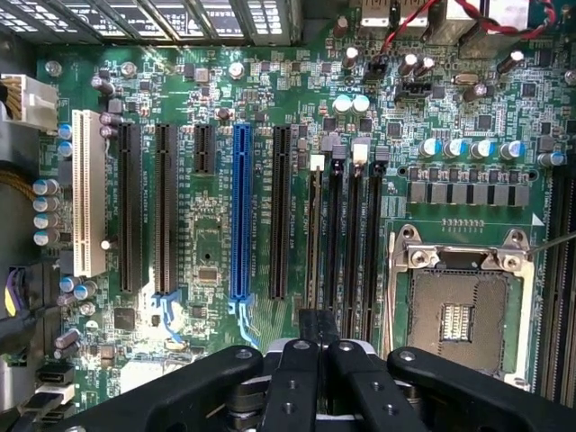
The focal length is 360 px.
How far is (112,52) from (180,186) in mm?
79

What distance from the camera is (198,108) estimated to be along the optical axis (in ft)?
0.611

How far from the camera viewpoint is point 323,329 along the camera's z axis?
0.134m

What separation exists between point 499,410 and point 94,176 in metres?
0.191

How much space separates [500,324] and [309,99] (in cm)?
15.6

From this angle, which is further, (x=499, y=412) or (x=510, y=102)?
(x=510, y=102)

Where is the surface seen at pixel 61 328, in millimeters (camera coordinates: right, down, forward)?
(-128, 61, 198)

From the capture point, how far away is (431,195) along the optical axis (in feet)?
0.590

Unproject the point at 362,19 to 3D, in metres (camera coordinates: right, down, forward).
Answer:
(0.035, -0.094, 0.164)

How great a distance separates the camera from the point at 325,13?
0.175 m

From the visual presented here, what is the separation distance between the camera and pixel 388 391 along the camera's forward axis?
0.274 feet

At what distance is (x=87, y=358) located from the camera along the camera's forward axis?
0.657 ft

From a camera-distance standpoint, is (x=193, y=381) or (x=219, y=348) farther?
(x=219, y=348)

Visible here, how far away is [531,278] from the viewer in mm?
183

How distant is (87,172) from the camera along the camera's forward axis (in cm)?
17.7

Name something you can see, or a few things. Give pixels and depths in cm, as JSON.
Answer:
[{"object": "ram", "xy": [315, 236], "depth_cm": 18.4}, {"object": "CPU socket", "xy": [459, 307], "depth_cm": 18.7}]
